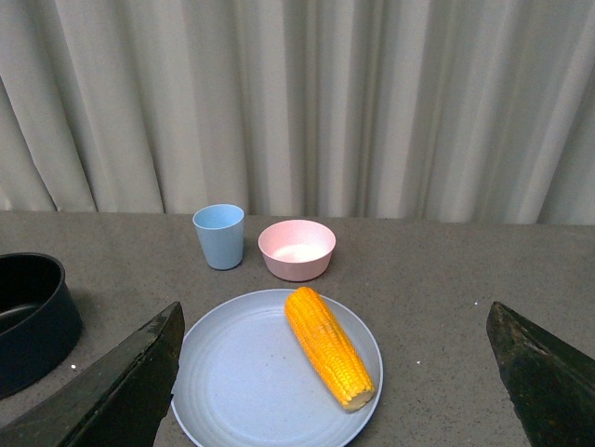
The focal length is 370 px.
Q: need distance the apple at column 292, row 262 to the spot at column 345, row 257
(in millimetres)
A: no apple in this image
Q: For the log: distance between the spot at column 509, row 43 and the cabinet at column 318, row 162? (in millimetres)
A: no cabinet visible
